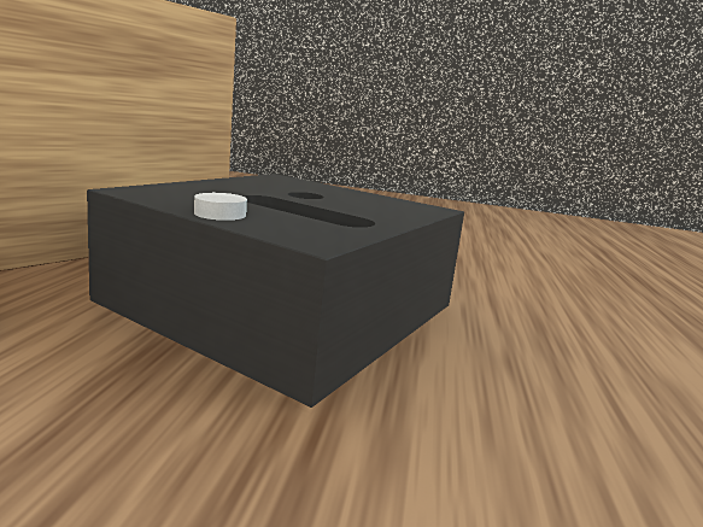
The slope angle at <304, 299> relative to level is 90°.
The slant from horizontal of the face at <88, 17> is 90°.
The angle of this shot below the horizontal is 17°.
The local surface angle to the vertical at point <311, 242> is 90°.
